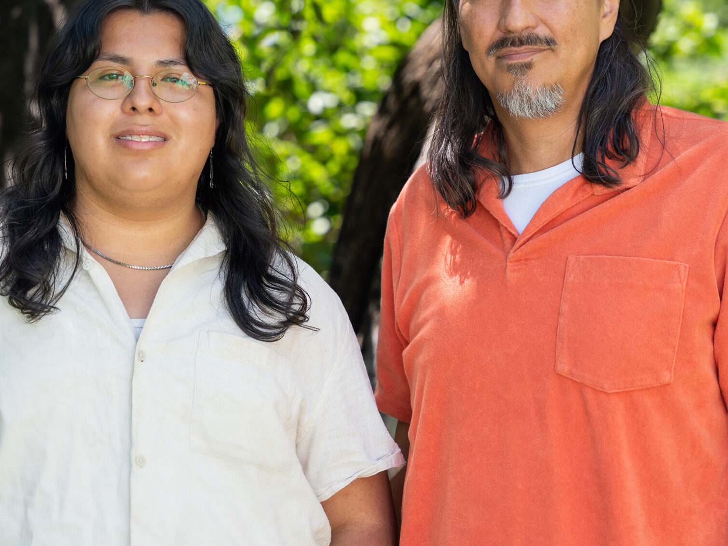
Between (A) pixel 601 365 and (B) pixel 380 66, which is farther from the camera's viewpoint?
(B) pixel 380 66

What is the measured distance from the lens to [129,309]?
196 cm

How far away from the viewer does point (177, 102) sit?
1975mm

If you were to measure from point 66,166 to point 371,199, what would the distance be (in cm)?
164

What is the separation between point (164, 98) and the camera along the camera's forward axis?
196cm

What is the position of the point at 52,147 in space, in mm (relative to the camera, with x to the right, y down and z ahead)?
(-657, -265, 2118)

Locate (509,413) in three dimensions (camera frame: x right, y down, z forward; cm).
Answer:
(28, 27, 194)

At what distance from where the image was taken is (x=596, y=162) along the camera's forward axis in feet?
6.45

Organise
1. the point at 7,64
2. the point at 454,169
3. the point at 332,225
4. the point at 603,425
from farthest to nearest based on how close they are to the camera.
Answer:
the point at 332,225
the point at 7,64
the point at 454,169
the point at 603,425

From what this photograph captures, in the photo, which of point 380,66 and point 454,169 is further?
point 380,66

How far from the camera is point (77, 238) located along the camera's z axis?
1.99 metres

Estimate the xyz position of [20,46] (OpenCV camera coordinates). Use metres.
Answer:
(-1.34, -0.89, 3.91)

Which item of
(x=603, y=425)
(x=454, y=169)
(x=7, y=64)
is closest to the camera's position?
(x=603, y=425)

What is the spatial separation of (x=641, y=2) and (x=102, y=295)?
2.37 metres

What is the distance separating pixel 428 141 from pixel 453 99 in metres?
0.15

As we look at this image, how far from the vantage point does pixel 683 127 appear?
2002 mm

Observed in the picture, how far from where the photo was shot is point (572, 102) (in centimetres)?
210

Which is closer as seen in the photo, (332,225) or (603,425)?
(603,425)

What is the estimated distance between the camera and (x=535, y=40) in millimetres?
2035

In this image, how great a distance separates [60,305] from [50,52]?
0.56 meters

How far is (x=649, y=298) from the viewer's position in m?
1.86

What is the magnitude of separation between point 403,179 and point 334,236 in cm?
179

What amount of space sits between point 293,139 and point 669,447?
13.7 feet
